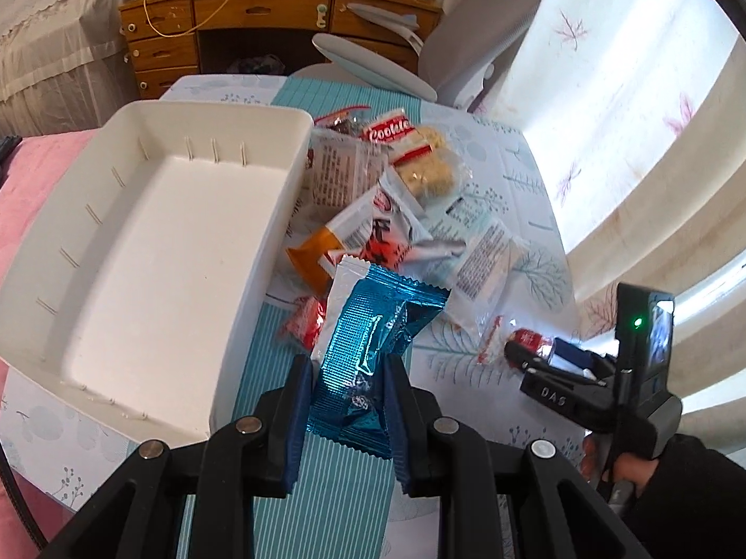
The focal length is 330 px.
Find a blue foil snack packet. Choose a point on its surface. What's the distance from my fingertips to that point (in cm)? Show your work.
Where the fingertips would meet: at (341, 368), depth ≈ 13.1 cm
Blue foil snack packet: at (376, 309), depth ≈ 12.4 cm
Forward = object depth - fingertip depth = 12.4 - 13.1 = -0.7 cm
Right of the fingertips ≈ 1.4 cm
Down from the fingertips ≈ -2.5 cm
Total distance = √(forward² + right² + down²) = √((-0.7)² + 1.4² + (-2.5)²) = 2.9 cm
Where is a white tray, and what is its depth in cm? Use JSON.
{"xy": [127, 302], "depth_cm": 27.6}
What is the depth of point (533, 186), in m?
0.43
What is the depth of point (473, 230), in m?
0.31
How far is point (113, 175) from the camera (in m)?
0.31
